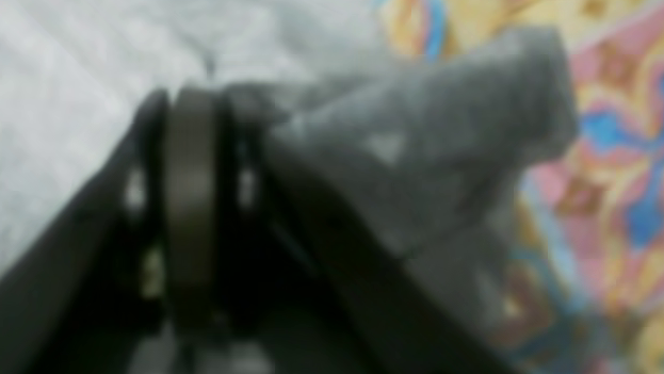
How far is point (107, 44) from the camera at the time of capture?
16.9 centimetres

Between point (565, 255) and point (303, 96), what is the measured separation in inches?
4.08

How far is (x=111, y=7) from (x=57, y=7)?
0.017 m

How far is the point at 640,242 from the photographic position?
8.72 inches

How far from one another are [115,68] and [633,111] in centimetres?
17.5

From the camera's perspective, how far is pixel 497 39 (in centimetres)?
20.9

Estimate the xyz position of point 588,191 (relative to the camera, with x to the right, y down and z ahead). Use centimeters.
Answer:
(8.3, 0.1, 21.7)

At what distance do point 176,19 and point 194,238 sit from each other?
0.107m

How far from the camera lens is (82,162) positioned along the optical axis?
0.165 metres

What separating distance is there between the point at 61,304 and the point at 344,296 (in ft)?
0.109

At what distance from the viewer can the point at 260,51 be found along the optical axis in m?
0.183

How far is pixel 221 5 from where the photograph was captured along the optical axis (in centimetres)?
18.1

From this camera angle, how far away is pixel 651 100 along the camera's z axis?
226 millimetres

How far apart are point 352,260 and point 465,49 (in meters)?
0.145

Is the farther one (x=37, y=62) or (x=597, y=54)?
(x=597, y=54)

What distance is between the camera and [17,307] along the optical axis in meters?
0.063

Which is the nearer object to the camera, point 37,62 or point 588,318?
point 37,62

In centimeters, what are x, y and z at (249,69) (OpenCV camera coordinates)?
(-2.6, -3.7, 18.1)

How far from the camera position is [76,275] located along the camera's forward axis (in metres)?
0.068

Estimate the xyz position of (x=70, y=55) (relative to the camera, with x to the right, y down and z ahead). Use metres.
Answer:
(-0.079, -0.040, 0.165)

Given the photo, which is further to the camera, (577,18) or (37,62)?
(577,18)
